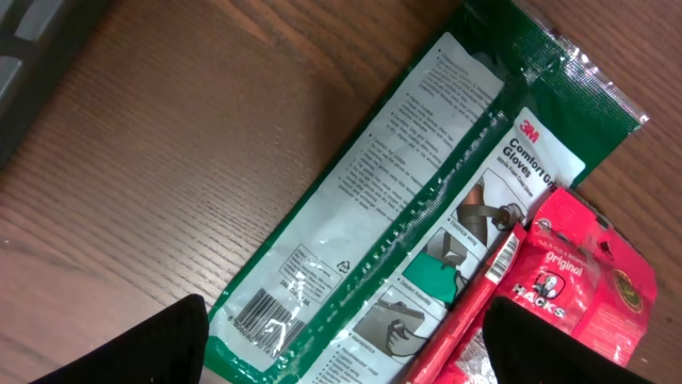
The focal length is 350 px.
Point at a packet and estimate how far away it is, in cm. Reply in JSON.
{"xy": [503, 117], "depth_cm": 21.6}
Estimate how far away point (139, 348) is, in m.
0.068
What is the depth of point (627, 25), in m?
0.232
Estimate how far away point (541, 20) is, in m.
0.214
